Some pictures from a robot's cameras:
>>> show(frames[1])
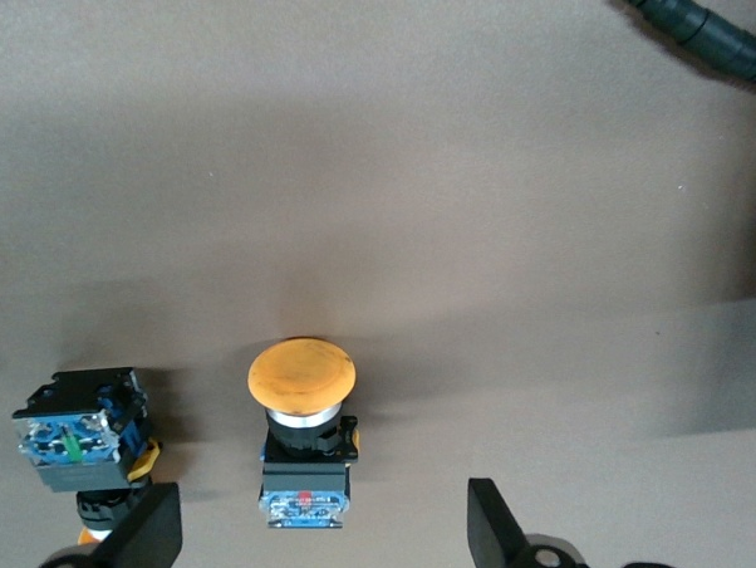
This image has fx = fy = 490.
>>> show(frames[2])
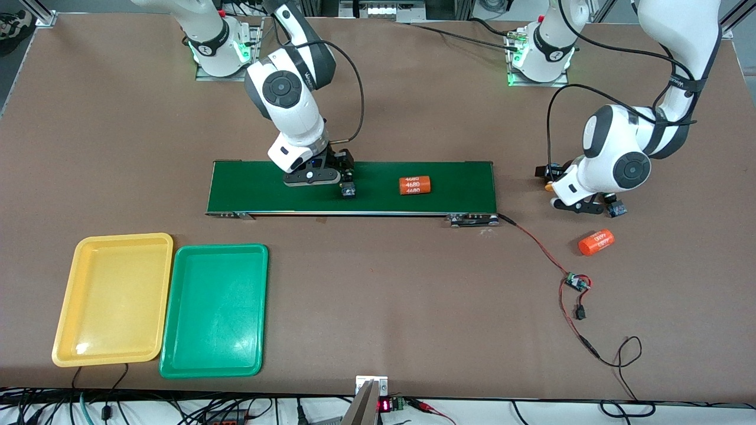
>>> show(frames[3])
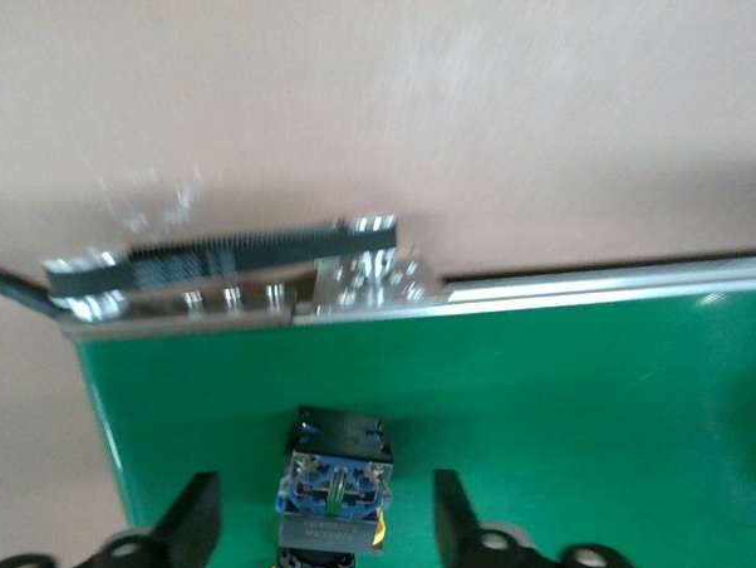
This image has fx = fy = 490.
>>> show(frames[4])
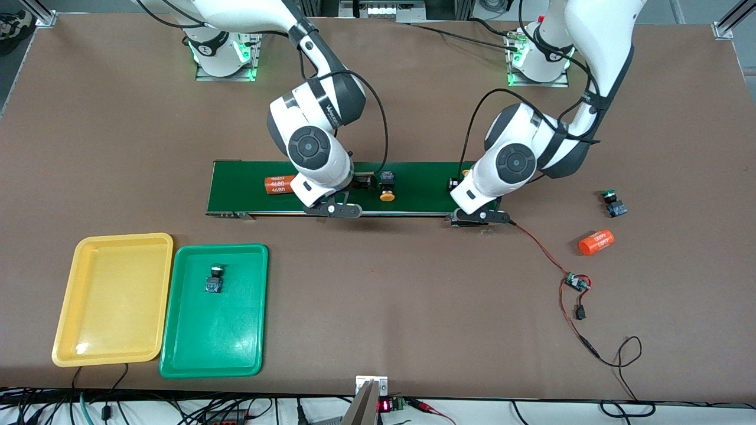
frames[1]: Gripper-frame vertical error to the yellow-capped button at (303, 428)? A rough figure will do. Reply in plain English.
Should be 17 millimeters up.
